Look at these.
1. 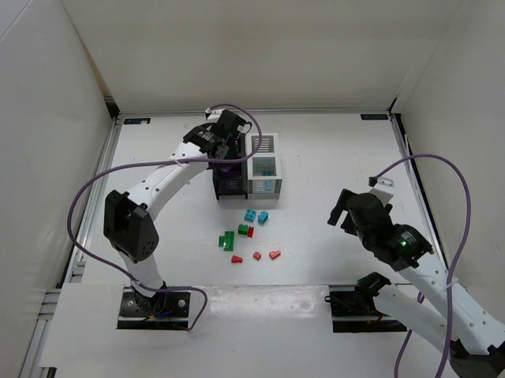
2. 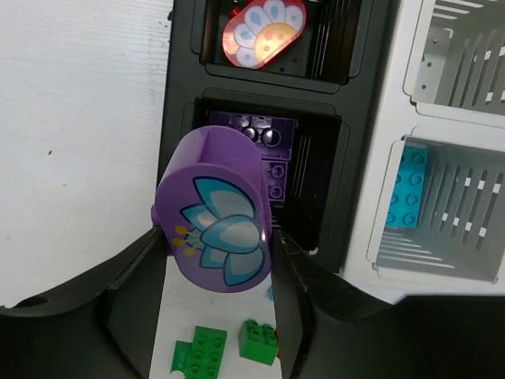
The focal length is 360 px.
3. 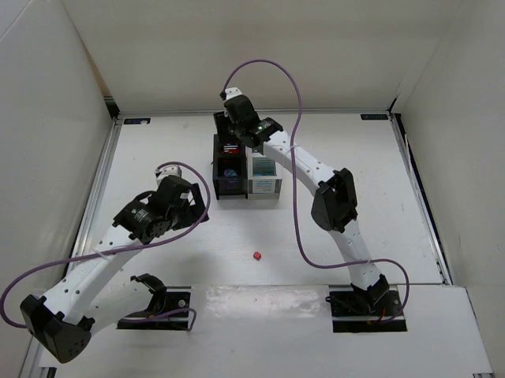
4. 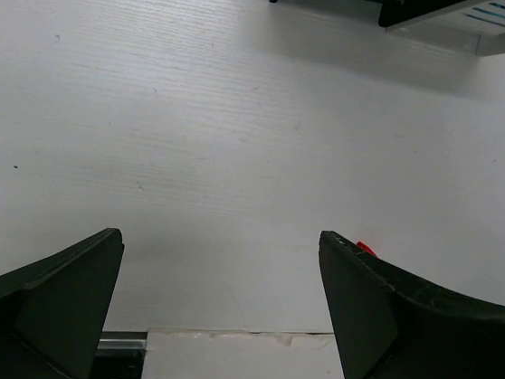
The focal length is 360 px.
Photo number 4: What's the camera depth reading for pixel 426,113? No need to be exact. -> The depth is 346 mm.
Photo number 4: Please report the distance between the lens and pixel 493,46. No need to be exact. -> Pixel 493,46 sits about 332 mm away.
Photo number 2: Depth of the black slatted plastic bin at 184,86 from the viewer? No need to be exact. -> Its depth is about 178 mm.
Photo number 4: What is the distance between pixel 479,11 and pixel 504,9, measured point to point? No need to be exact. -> Close to 14 mm.
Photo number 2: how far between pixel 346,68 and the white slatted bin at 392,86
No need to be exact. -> I get 25 mm.
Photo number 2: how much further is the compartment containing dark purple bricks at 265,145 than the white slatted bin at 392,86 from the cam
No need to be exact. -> Just about 84 mm.
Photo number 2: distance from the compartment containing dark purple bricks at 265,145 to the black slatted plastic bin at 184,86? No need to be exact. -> I get 104 mm.
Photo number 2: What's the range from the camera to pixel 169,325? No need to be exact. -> The depth is 340 mm.
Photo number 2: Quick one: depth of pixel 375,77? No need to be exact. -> Somewhere near 187 mm.
